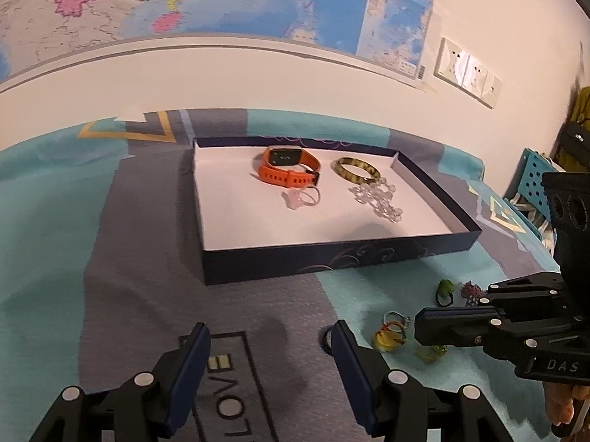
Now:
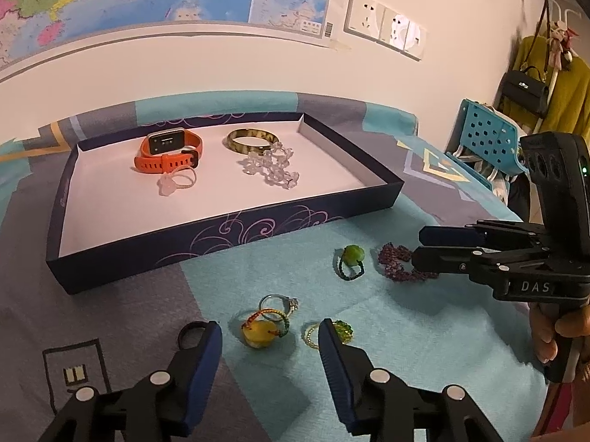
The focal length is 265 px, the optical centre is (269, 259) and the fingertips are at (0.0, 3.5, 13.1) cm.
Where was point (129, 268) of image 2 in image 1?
[271, 271]
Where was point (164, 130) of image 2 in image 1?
[283, 146]
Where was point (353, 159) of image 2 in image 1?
[441, 203]
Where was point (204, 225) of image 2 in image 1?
[345, 246]
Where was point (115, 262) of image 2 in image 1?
[263, 264]
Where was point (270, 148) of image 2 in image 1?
[375, 181]
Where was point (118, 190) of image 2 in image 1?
[244, 194]
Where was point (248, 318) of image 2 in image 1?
[380, 327]
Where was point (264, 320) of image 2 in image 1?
[390, 330]
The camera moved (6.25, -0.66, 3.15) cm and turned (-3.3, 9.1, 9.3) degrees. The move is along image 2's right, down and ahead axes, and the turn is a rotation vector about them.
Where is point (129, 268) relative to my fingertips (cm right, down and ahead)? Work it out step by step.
In image 1: (271, 271)
Lens distortion: too large to triangulate
Estimated depth ~ 14.7 cm
Right of the camera ~ -8.7 cm
Down from the camera ~ 0.6 cm
From the fingertips = (right, down, depth) - fingertips = (-8.7, 0.6, 14.7) - (0.0, 3.5, 13.1) = (-8.7, -2.9, 1.6) cm
If I closed now, would that point be between the fingertips? no
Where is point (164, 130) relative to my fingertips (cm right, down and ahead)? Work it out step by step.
In image 1: (283, 146)
Lens distortion: too large to triangulate
Estimated depth ~ 24.4 cm
Right of the camera ~ -11.3 cm
Down from the camera ~ -13.8 cm
From the fingertips = (right, down, depth) - fingertips = (-11.3, -13.8, 24.4) - (0.0, 3.5, 13.1) = (-11.3, -17.3, 11.3) cm
If I closed now, would that point be between the fingertips? no
